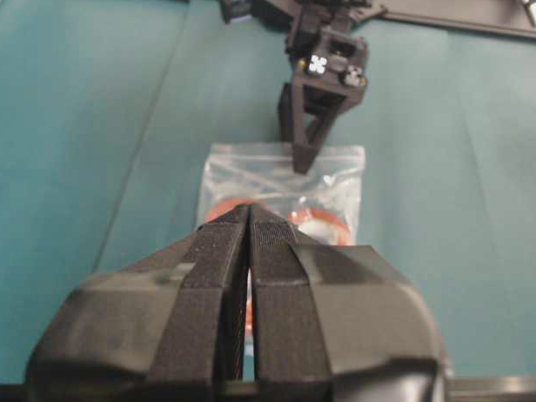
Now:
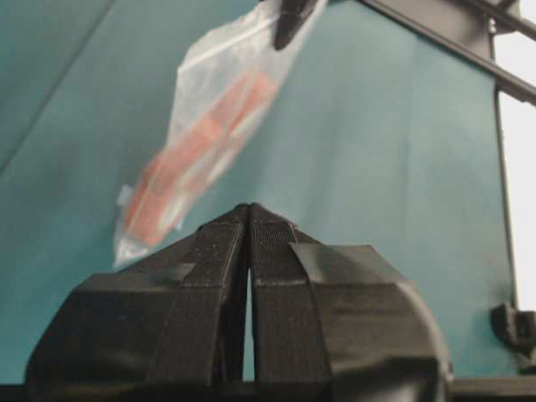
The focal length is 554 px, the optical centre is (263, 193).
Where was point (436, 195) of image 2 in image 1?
[513, 170]
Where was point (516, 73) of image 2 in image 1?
out of view
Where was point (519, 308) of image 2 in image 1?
out of view
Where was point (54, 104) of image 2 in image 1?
[130, 192]
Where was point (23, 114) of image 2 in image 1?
[107, 207]
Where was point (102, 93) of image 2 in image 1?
[168, 170]
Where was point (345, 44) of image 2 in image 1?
[379, 61]
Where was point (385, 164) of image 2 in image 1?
[451, 157]
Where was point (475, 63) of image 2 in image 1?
[516, 36]
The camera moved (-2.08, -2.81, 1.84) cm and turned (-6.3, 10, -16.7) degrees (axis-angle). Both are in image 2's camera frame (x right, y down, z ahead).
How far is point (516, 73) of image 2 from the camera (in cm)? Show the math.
In image 1: out of view, so can't triangulate
Depth: about 81.8 cm
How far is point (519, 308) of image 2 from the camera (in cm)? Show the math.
In image 1: out of view, so can't triangulate
Depth: about 53.0 cm
